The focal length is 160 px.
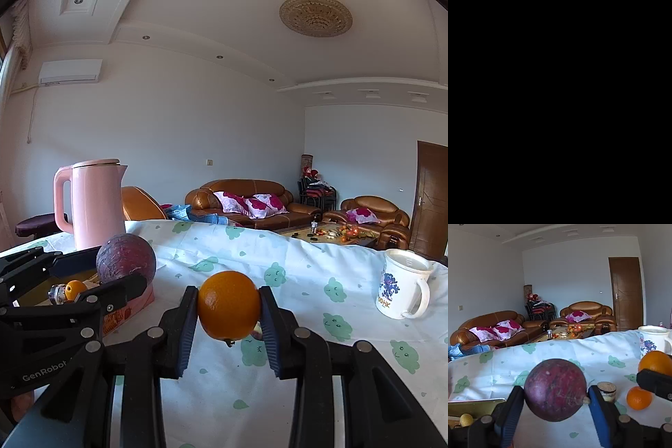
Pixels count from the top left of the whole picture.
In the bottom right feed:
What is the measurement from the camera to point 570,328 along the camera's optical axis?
2266 mm

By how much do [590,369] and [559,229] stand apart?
4011mm

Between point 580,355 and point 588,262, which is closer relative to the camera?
point 580,355

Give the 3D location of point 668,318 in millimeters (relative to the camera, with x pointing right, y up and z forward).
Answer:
(2051, 371, 2426)

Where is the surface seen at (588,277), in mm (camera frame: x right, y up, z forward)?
(820, 1668, 4123)

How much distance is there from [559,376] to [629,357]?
1.327ft

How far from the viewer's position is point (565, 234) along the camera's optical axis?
360.6 centimetres

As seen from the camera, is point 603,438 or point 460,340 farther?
point 460,340

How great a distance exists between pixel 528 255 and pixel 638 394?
16.770 ft

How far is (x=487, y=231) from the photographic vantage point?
8.853ft

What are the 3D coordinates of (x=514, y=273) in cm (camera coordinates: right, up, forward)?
(-130.4, 183.0, 414.1)

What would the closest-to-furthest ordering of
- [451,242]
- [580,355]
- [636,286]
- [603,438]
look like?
1. [603,438]
2. [580,355]
3. [451,242]
4. [636,286]

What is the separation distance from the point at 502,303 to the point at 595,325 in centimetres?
230.9

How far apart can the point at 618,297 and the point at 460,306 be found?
152.60 inches

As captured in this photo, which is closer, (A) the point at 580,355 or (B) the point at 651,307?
(A) the point at 580,355

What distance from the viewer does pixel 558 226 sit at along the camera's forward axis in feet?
10.210

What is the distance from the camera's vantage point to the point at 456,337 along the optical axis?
213.7 centimetres

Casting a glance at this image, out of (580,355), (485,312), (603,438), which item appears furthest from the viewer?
(485,312)

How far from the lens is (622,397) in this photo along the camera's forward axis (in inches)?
10.44

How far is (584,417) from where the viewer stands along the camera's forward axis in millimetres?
228

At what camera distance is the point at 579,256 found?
4056 millimetres

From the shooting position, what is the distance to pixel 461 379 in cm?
35.7

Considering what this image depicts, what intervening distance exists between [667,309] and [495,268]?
3.911 metres
